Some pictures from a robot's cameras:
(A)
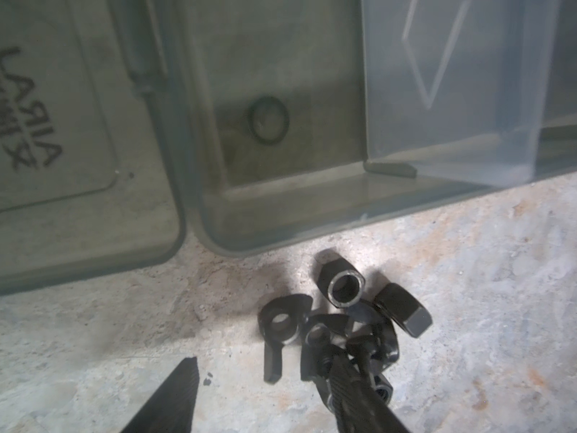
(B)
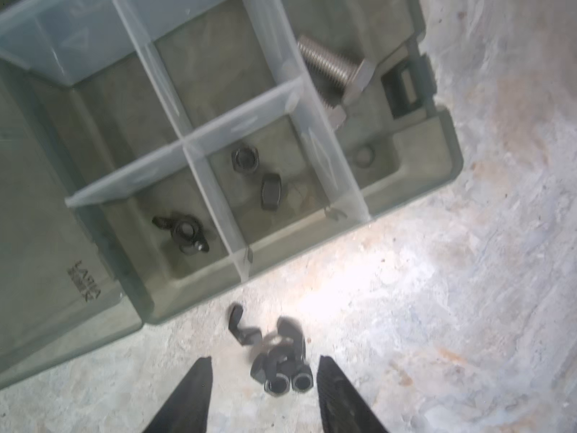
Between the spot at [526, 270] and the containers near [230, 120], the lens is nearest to the containers near [230, 120].
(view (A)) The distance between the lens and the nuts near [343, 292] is 4 inches.
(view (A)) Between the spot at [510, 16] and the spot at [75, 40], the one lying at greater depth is the spot at [510, 16].
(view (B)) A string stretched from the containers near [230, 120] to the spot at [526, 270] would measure 10 inches.
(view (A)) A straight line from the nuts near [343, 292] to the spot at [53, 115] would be 5 inches long.
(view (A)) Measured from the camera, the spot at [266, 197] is 4 inches away.
